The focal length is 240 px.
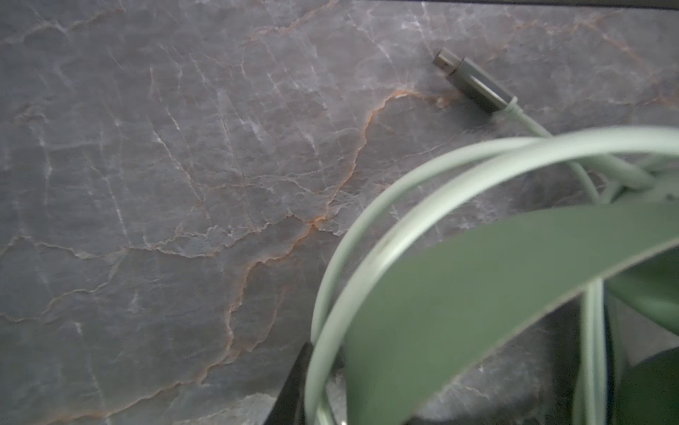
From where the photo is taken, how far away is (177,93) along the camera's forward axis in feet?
0.369

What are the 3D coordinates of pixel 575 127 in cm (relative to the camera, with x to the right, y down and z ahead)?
(15.2, -5.3, 15.1)

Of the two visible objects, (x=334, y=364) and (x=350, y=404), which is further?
(x=334, y=364)

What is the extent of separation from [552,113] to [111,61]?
9.60 inches

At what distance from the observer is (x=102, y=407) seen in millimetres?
93

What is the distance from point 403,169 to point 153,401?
14.8 centimetres

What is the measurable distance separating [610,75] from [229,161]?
25.1 cm

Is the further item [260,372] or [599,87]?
[599,87]

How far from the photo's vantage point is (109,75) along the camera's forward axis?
10.8 centimetres

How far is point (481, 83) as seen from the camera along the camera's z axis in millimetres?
137

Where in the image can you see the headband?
(477, 287)

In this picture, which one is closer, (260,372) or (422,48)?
(260,372)

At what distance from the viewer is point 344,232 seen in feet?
0.385

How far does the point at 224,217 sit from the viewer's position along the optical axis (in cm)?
10.9

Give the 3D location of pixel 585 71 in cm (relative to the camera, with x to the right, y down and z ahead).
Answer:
(16.7, -9.1, 15.8)

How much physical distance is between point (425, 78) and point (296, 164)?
89mm

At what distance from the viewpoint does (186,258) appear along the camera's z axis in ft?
0.342

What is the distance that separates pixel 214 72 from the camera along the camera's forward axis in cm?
11.7
